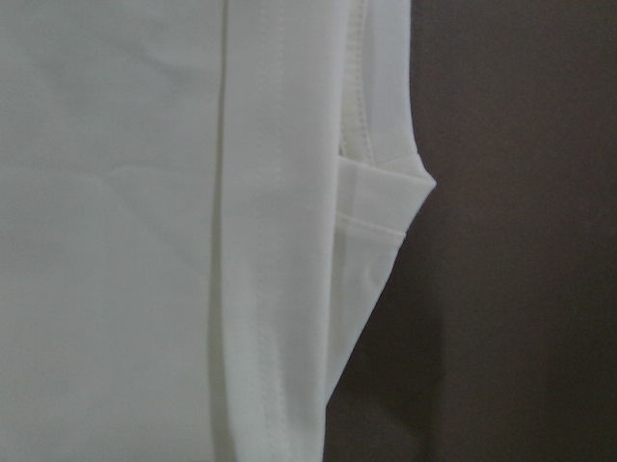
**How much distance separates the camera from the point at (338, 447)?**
Close to 6.5 in.

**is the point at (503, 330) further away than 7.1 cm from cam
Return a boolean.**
True

